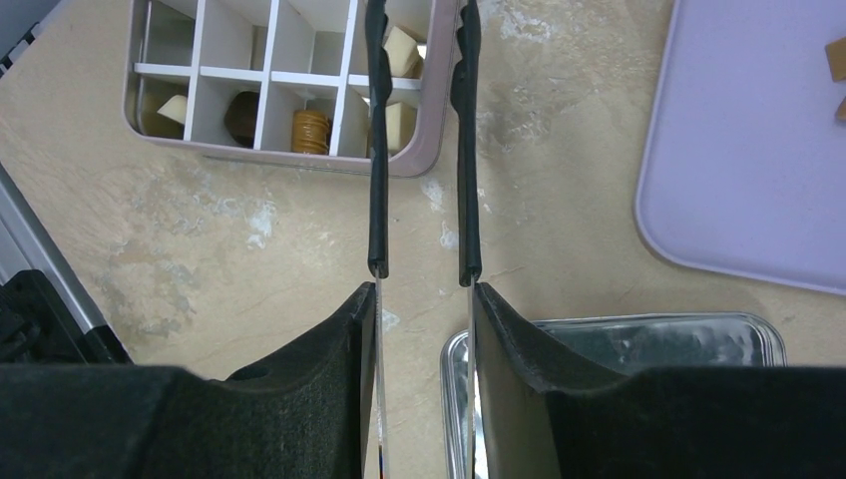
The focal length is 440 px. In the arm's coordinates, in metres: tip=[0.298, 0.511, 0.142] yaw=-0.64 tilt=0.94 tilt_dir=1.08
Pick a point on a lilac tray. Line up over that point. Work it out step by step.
Lilac tray: pixel (741, 200)
Where the gripper would land: (468, 275)
Error right in the picture ≈ 0.153 m
Error up in the picture ≈ 0.043 m
Picture right, in the arm's axes = (cos(yaw), sin(yaw)) = (cos(-0.64), sin(-0.64)) = (0.802, -0.597)
Picture up, in the arm's axes = (-sin(yaw), cos(yaw)) = (0.597, 0.802)
Move = error right × picture right + error up × picture up = 0.153 × (0.802, -0.597) + 0.043 × (0.597, 0.802) = (0.148, -0.057) m
Target = tip + move = (0.298, 0.511) + (0.148, -0.057) = (0.446, 0.454) m
Distance to move = √(0.148² + (-0.057)²) = 0.159 m
Lined up already (within 0.02 m)? 0.159 ≥ 0.02, so no
